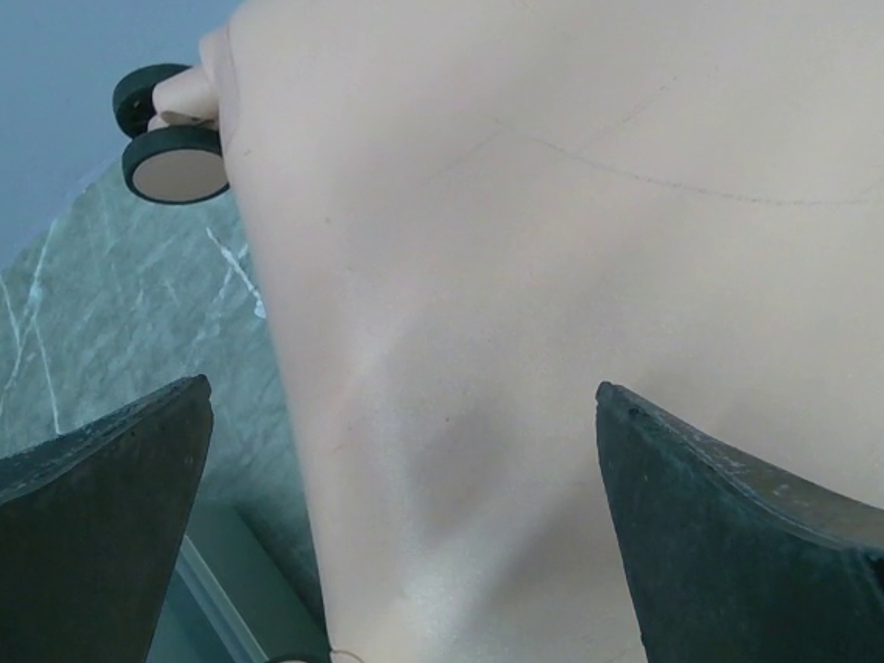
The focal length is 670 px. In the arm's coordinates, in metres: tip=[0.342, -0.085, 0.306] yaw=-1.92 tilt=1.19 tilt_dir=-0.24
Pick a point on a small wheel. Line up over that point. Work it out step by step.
Small wheel: pixel (174, 171)
Where the gripper would land: (464, 432)
Offset right in the picture ≈ -0.150 m
Offset up in the picture ≈ 0.133 m
Picture right, in the arm's axes = (cos(yaw), sin(yaw)) = (cos(-1.92), sin(-1.92)) = (-0.342, -0.940)
Picture up, in the arm's axes = (-sin(yaw), cos(yaw)) = (0.940, -0.342)
Move = offset right × picture right + offset up × picture up = -0.150 × (-0.342, -0.940) + 0.133 × (0.940, -0.342) = (0.176, 0.096) m
Target = tip + move = (0.342, -0.085) + (0.176, 0.096) = (0.518, 0.011) m
Distance to move = √(0.176² + 0.096²) = 0.200 m
Lined up to begin with (within 0.02 m)? 0.200 ≥ 0.02, so no
